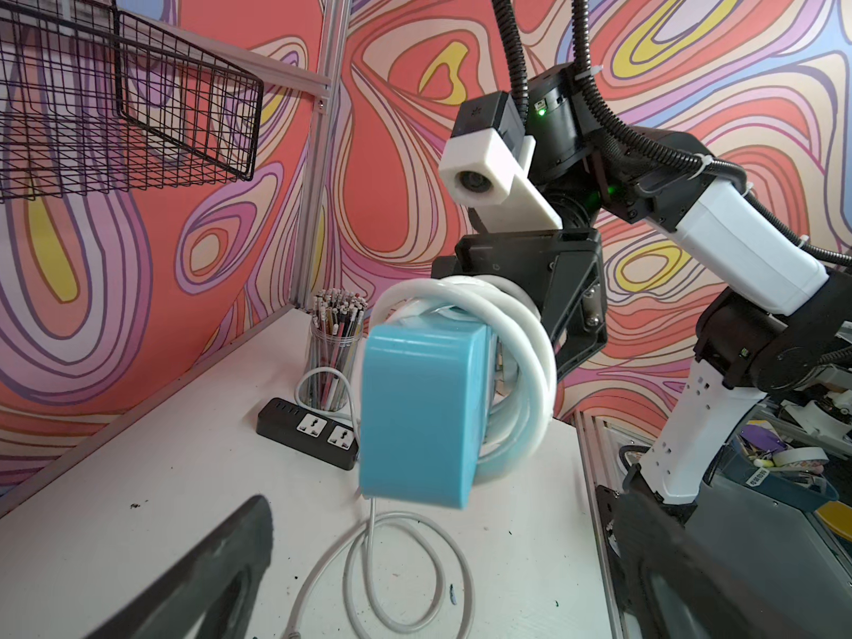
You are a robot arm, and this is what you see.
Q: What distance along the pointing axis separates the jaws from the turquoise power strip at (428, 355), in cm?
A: Approx. 2.1 centimetres.
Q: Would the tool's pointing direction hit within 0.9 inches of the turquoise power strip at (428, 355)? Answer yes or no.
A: no
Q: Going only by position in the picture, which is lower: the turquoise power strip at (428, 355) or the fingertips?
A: The fingertips.
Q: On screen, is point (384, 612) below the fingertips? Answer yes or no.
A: Yes.
